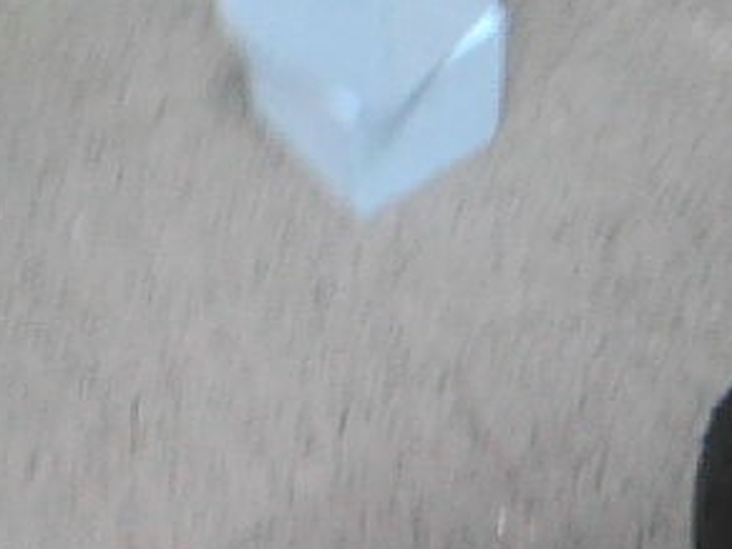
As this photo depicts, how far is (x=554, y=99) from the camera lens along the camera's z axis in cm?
42.1

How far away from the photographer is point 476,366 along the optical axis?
14.52 inches

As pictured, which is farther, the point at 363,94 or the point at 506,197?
the point at 506,197

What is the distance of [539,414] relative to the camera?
36.0 cm

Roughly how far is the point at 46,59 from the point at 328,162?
0.121 m

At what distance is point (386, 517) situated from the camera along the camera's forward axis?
345 millimetres

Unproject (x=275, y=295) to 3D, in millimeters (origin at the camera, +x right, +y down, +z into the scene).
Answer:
(-28, 7, 384)

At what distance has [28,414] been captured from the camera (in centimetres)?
36.6

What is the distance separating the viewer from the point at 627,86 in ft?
1.387

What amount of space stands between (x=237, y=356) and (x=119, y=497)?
5.4cm

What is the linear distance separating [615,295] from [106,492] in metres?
0.163

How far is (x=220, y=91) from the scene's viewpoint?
16.88 inches

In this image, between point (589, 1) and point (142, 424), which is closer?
point (142, 424)

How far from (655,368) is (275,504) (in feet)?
0.389

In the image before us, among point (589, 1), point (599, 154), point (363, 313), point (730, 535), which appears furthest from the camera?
point (589, 1)

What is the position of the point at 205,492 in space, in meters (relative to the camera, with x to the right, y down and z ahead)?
(-0.046, 0.062, 0.351)

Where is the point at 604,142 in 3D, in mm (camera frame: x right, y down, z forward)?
(79, -44, 411)

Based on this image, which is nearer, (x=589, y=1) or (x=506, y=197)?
(x=506, y=197)

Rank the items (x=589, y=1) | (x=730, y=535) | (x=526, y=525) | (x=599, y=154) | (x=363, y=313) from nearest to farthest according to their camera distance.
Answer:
(x=730, y=535) → (x=526, y=525) → (x=363, y=313) → (x=599, y=154) → (x=589, y=1)

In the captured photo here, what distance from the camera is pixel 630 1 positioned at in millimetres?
443

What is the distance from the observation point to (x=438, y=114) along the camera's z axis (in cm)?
37.9

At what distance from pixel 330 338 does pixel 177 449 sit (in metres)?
0.057
